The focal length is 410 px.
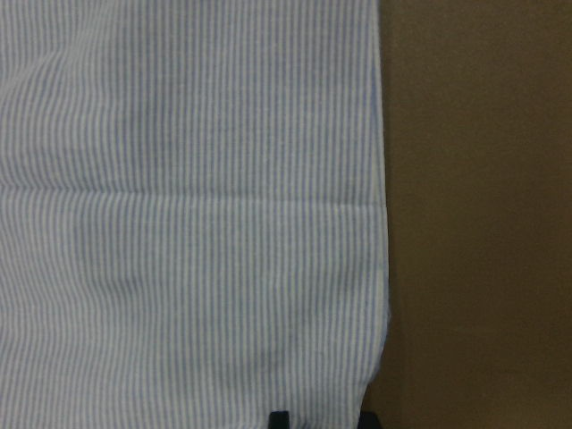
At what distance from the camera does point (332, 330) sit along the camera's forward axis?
0.486 ft

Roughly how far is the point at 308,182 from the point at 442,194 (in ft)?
0.154

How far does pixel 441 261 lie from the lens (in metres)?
0.146

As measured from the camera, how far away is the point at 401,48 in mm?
143

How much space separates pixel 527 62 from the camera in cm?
13.9

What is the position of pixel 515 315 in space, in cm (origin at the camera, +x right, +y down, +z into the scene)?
(8.1, 3.6, 14.6)

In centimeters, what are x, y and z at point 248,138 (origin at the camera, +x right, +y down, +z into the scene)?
(-1.4, -2.7, 14.8)

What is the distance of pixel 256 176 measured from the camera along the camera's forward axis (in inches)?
5.85

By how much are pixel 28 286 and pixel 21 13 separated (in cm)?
10.2

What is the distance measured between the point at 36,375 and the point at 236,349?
83 millimetres

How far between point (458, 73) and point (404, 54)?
19 millimetres

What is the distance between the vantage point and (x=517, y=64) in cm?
14.0

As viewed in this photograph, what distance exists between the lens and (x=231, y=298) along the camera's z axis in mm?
150

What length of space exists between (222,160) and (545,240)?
4.58 inches

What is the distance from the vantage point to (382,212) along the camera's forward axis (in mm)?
146

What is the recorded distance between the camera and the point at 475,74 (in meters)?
0.141

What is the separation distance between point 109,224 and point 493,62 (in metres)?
0.146

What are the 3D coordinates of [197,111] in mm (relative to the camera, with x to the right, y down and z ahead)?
(-33, -37, 149)
